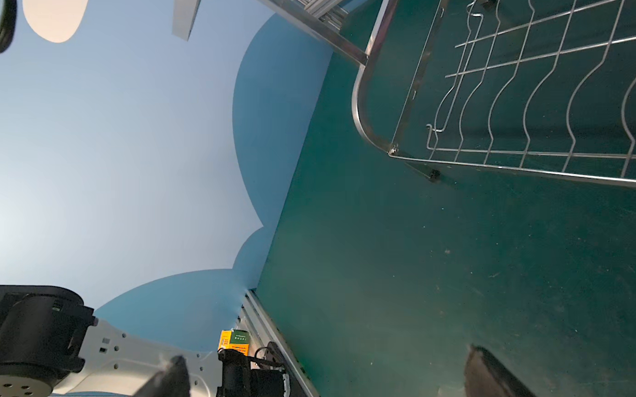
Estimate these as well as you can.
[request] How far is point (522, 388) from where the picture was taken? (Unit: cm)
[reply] 7.9 centimetres.
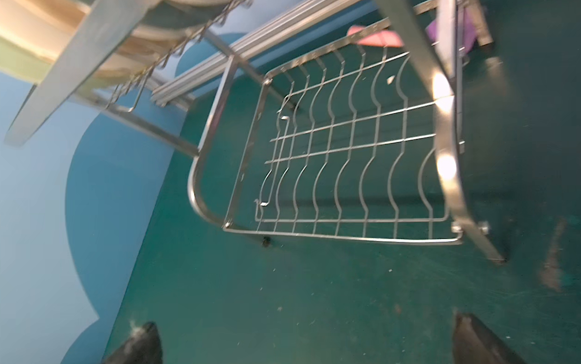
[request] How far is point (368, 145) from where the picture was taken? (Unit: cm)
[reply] 41.1 centimetres.
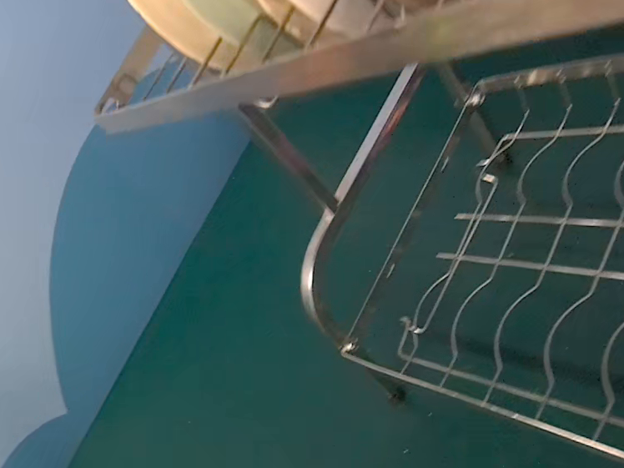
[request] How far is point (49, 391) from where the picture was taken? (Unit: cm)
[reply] 73.5 centimetres.
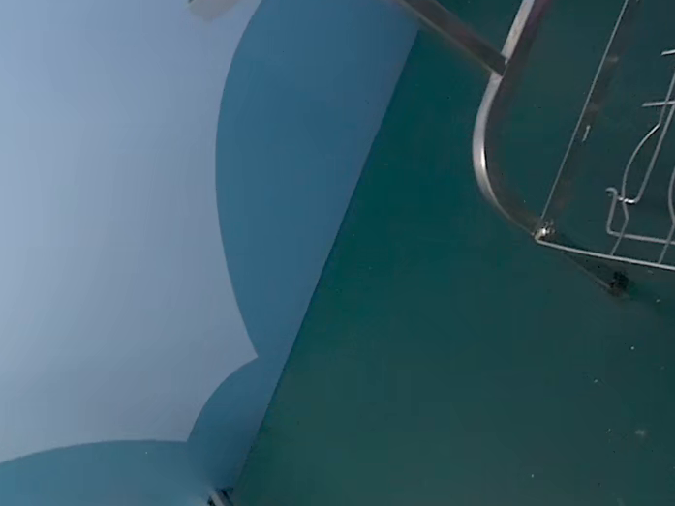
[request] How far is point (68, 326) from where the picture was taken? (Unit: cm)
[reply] 75.8 centimetres.
